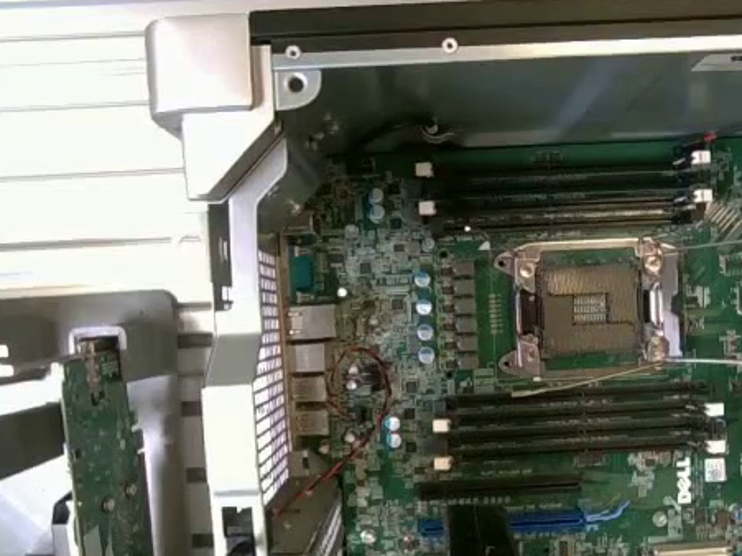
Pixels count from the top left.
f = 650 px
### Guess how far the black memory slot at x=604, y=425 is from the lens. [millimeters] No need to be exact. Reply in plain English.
Looks like 360 millimetres.

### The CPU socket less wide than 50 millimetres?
No.

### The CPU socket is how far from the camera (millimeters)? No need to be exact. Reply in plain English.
The depth is 358 millimetres.

